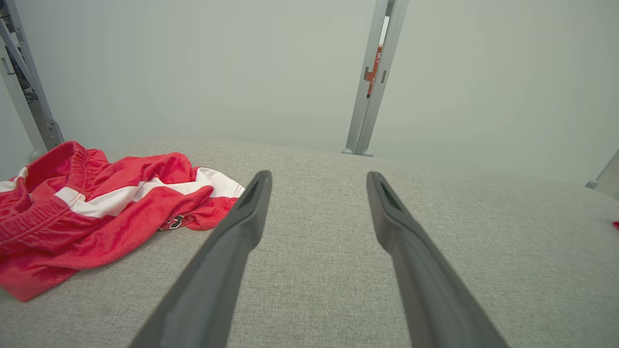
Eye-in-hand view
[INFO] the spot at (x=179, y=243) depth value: 233 millimeters
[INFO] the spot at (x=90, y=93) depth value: 700 millimeters
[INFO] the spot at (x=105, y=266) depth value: 204 millimeters
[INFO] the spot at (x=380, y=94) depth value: 708 millimeters
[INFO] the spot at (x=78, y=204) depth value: 208 millimeters
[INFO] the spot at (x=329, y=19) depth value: 613 millimeters
